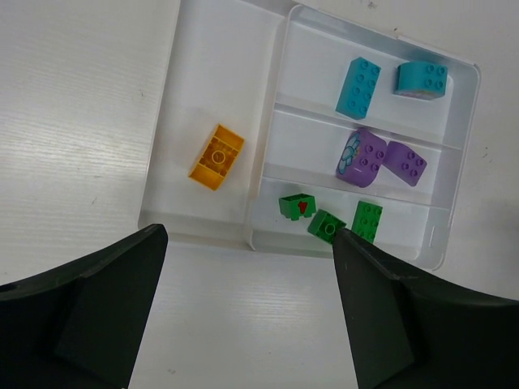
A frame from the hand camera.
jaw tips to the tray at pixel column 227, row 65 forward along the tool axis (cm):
25
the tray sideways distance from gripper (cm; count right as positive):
-3
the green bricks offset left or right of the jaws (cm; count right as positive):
14
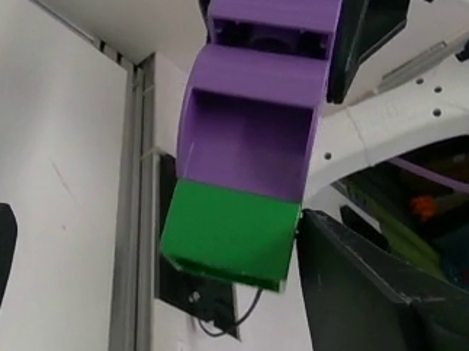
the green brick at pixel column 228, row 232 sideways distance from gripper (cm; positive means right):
2
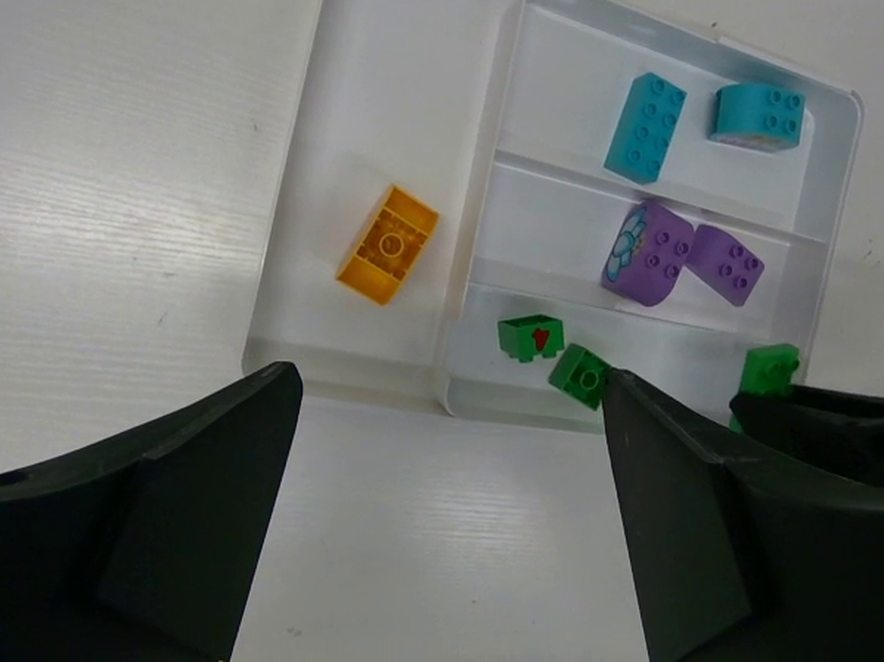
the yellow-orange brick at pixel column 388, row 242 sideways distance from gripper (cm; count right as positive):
-4
